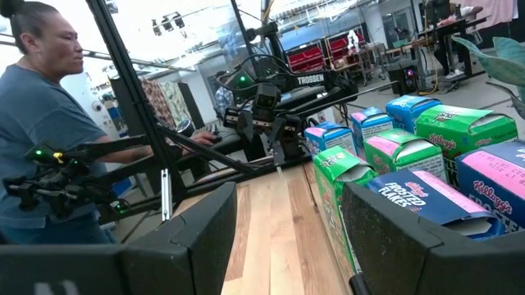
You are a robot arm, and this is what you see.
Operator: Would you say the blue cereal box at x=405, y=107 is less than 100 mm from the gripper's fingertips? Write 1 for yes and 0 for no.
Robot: 0
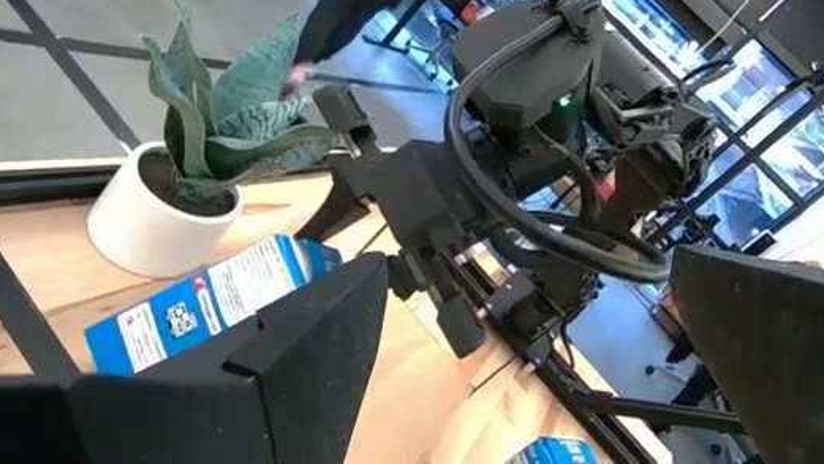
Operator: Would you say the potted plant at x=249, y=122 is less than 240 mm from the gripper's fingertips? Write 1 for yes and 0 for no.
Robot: 0
